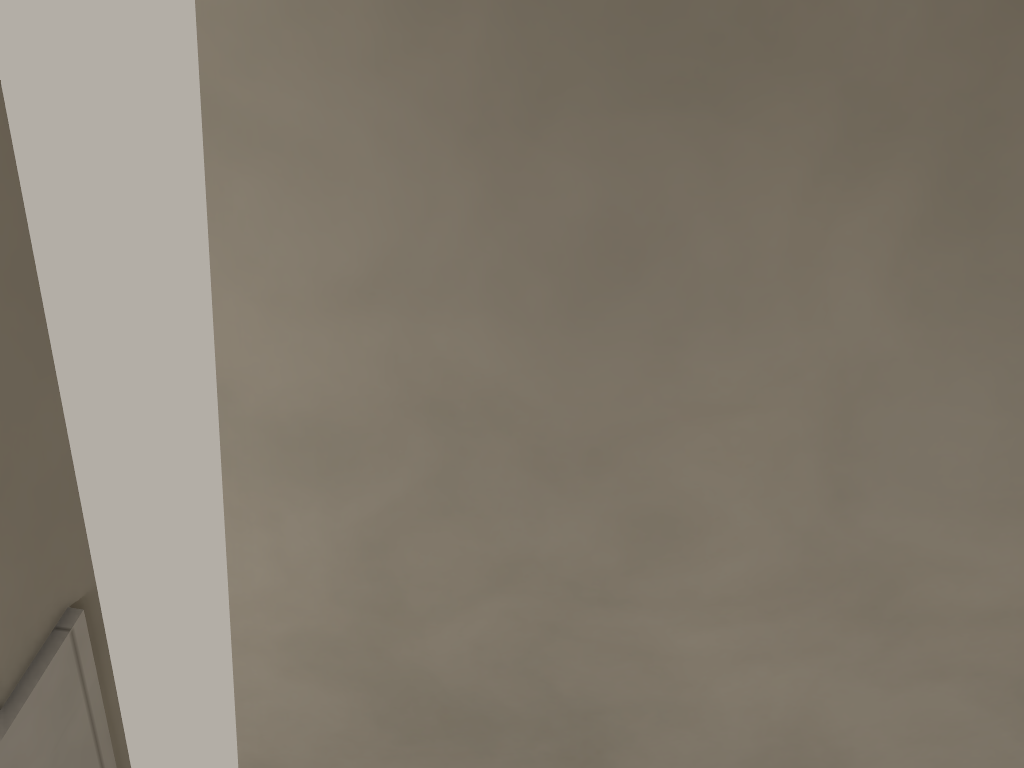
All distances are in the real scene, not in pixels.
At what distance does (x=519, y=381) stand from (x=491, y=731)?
3.051ft

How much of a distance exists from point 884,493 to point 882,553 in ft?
0.468

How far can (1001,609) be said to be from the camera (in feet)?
4.845

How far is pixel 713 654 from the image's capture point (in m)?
1.585

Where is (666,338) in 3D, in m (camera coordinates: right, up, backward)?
(0.232, 0.068, -1.194)

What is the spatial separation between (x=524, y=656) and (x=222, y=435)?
2.448 feet

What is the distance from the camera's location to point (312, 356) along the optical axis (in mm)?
1241

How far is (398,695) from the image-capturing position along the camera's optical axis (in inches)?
67.19

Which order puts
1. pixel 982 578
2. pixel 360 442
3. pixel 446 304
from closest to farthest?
pixel 446 304 < pixel 360 442 < pixel 982 578

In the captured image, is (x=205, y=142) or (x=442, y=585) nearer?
(x=205, y=142)

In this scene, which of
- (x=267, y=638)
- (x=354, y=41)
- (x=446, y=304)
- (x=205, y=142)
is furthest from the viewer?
(x=267, y=638)

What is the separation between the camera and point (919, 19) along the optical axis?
94.0 cm

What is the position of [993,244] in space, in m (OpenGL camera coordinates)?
(0.658, 0.191, -1.089)

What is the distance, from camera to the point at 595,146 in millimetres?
1041

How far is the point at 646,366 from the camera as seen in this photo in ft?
4.010

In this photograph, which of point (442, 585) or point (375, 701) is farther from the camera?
point (375, 701)

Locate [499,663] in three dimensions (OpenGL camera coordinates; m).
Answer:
(-0.026, -0.573, -1.632)

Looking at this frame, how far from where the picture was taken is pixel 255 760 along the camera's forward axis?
1.870 meters

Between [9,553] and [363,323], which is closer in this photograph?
[9,553]

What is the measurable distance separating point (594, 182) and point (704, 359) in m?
0.328

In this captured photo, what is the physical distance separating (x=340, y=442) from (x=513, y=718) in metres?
0.800

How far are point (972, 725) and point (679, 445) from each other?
0.996 metres

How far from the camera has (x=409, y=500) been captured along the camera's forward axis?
1.397 meters
